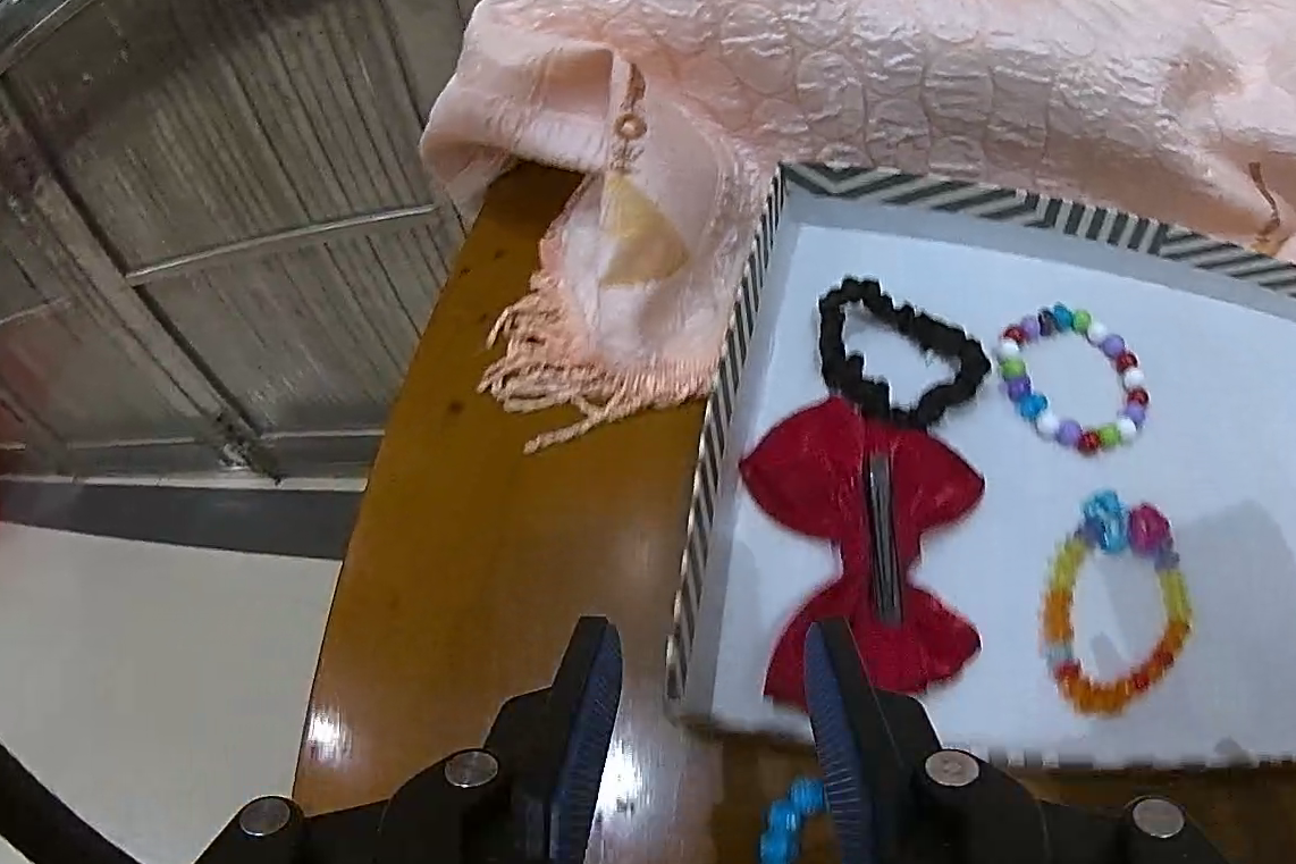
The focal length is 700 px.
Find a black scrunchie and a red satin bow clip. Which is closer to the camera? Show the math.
Black scrunchie: pixel (843, 369), depth ≈ 25.0 cm
Red satin bow clip: pixel (806, 471), depth ≈ 22.7 cm
Compare the depths: 22.7 < 25.0
Closer to the camera: red satin bow clip
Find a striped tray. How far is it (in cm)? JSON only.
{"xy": [1254, 691], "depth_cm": 18.6}
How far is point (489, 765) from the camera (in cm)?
7.7
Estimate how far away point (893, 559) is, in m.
0.204
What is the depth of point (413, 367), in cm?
29.0
